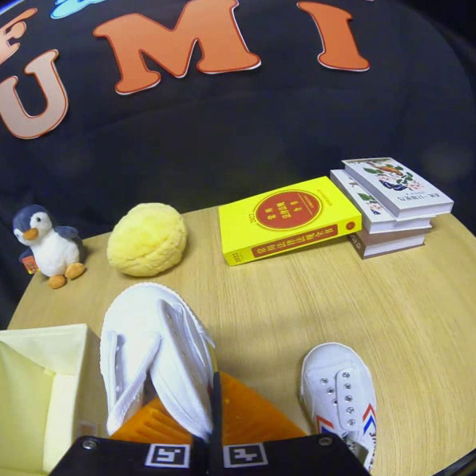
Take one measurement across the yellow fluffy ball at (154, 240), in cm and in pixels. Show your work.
Real size ≈ 14.9 cm
Edge pixels: (108, 240), (187, 240)
Size in the image = 187 - 108 = 79 px
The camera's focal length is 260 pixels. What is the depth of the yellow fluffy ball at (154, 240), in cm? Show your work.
Distance from the camera = focal length × real size / size in the image = 260 × 14.9 / 79 = 49.0 cm
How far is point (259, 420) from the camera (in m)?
0.089
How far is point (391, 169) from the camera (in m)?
0.445
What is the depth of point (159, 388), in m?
0.104
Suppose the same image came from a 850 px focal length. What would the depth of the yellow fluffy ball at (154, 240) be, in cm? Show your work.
Distance from the camera = focal length × real size / size in the image = 850 × 14.9 / 79 = 160.3 cm
